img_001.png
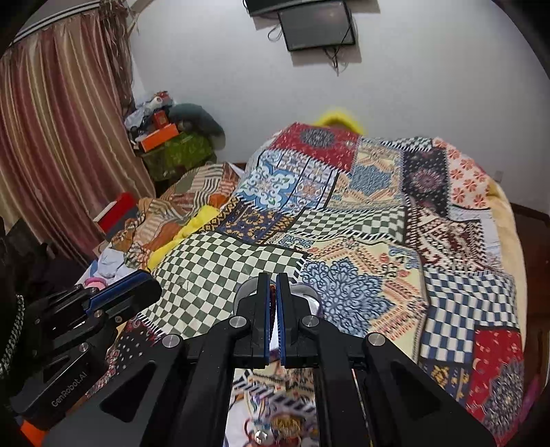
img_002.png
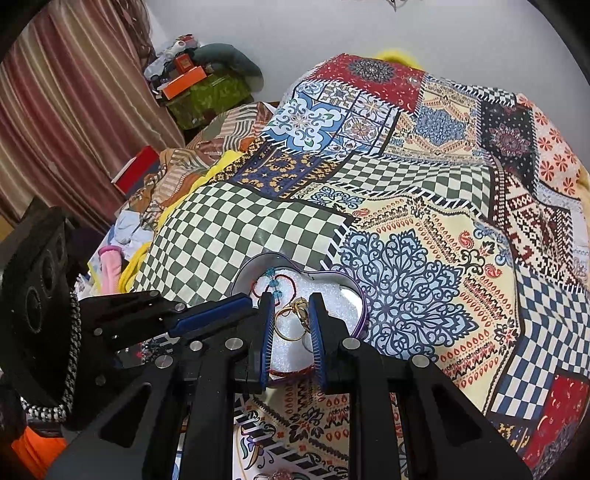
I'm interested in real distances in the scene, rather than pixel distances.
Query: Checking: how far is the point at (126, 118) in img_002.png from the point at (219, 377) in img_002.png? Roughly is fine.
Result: 74 inches or so.
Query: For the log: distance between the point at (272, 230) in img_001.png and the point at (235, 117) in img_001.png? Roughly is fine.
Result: approx 54 inches
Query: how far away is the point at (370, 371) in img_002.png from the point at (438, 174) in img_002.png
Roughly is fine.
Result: ~9 inches
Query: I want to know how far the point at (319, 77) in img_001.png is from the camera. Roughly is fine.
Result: Approximately 40 inches.
